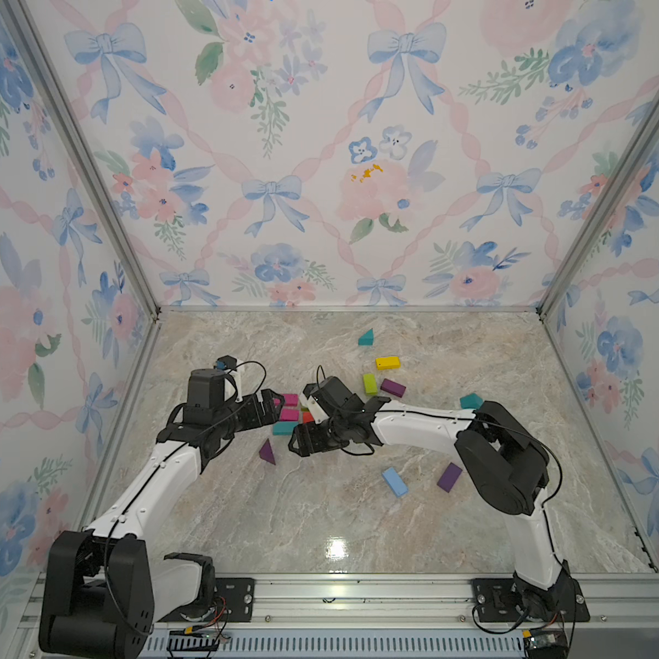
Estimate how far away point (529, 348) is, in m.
1.15
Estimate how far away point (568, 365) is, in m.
1.17
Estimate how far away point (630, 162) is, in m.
0.89
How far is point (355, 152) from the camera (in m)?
0.92
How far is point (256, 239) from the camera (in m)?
1.09
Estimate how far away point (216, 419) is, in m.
0.71
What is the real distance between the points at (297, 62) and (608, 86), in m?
0.61
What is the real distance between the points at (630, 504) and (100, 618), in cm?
105.0
